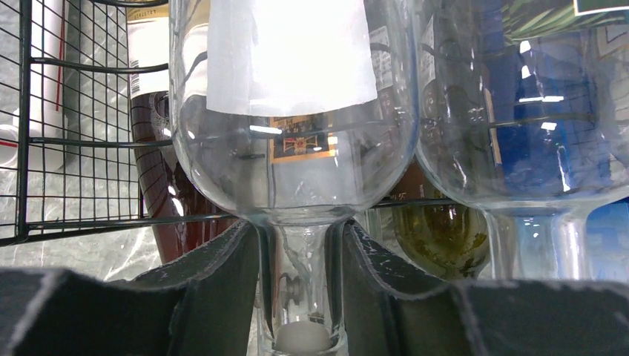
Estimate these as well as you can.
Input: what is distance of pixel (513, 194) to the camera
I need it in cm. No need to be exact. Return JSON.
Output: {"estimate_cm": 11}
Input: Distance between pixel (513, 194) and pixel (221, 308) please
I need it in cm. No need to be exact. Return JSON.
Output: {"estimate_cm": 10}
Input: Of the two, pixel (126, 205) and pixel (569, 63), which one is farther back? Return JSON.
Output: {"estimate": "pixel (126, 205)"}
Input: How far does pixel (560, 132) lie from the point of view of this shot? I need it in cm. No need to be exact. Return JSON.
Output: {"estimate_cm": 10}
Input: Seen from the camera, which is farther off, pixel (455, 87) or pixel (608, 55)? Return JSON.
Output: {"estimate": "pixel (455, 87)"}
